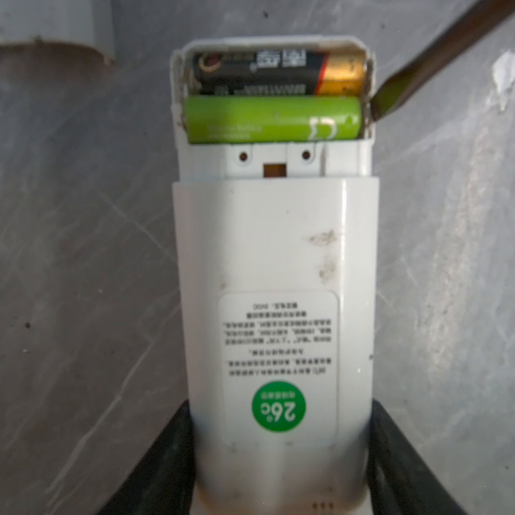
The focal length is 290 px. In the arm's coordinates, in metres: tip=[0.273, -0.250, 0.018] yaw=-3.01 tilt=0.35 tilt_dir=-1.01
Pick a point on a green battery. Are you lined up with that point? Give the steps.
Green battery: at (219, 119)
Going straight down, the gripper lands at: (280, 419)
Error right in the picture: about -0.012 m
Error up in the picture: about 0.084 m
Picture right, in the arm's axes = (cos(yaw), sin(yaw)) = (cos(-3.01), sin(-3.01)) = (-0.991, -0.131)
Picture up, in the arm's axes = (-sin(yaw), cos(yaw)) = (0.131, -0.991)
Move = error right * picture right + error up * picture up = -0.012 * (-0.991, -0.131) + 0.084 * (0.131, -0.991) = (0.023, -0.082) m
Goal = tip + move = (0.273, -0.250) + (0.023, -0.082) = (0.296, -0.332) m
Distance to move = sqrt(0.023^2 + (-0.082)^2) = 0.085 m
Lined up (within 0.02 m)? 0.085 >= 0.02, so no
